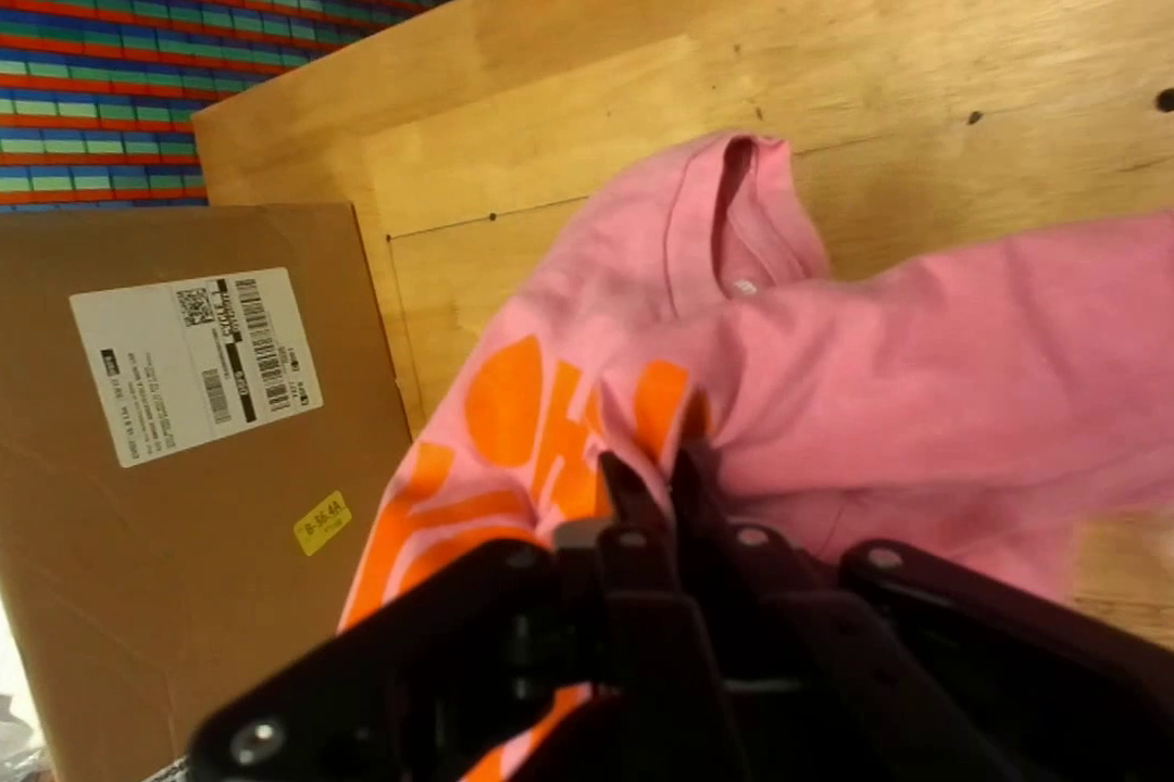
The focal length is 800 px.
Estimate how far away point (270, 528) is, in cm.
52.5
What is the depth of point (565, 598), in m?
0.12
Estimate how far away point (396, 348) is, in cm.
63.2
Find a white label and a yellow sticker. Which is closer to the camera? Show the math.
White label: pixel (198, 368), depth: about 49.7 cm
Yellow sticker: pixel (322, 525), depth: about 56.0 cm
Comparison: 49.7 < 56.0
Closer to the camera: white label
